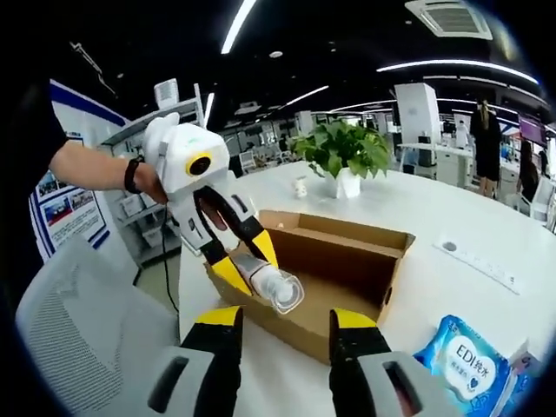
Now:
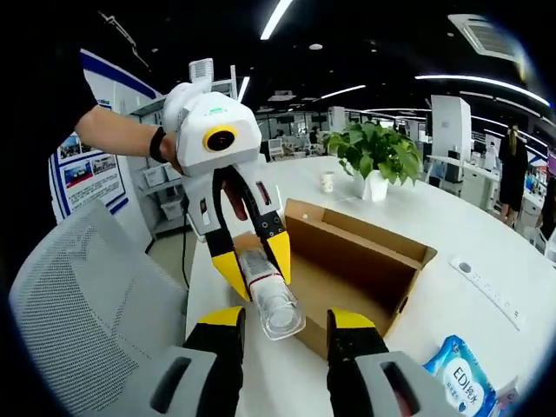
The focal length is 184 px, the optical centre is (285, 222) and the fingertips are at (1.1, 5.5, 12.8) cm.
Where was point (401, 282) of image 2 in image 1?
[384, 273]
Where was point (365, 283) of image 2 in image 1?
[348, 281]
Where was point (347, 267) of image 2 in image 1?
[328, 267]
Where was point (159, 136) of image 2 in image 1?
[132, 169]
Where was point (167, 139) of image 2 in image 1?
[140, 171]
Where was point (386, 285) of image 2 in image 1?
[369, 279]
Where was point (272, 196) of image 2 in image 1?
[248, 205]
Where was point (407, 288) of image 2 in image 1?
[390, 278]
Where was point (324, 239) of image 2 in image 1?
[302, 244]
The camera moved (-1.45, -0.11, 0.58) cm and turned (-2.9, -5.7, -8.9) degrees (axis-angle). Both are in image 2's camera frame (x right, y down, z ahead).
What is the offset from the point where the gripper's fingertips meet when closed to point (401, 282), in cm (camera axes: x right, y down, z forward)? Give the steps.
Same point in image 1: (384, 273)
Lens distortion: too large to triangulate
Depth: about 23.1 cm
Right of the camera: about 17.9 cm
Down from the camera: about 9.2 cm
Offset = (right, down, depth) - fingertips = (17.9, 9.2, 23.1) - (1.1, 5.5, 12.8) = (16.8, 3.7, 10.3) cm
Between the fingers? no
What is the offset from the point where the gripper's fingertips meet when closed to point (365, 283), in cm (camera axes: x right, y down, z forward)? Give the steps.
Same point in image 1: (348, 281)
Lens distortion: too large to triangulate
Depth: about 29.2 cm
Right of the camera: about 14.2 cm
Down from the camera: about 10.8 cm
Offset = (right, down, depth) - fingertips = (14.2, 10.8, 29.2) - (1.1, 5.5, 12.8) = (13.1, 5.3, 16.4) cm
Between the fingers? no
